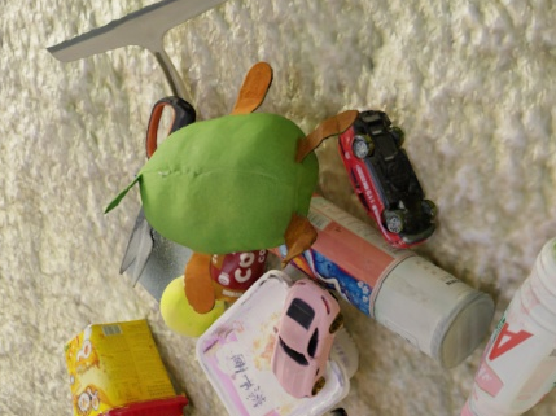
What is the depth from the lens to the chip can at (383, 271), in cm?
103.0
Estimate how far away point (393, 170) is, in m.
0.978
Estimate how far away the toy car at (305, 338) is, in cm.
105.9
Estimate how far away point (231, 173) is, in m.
0.979
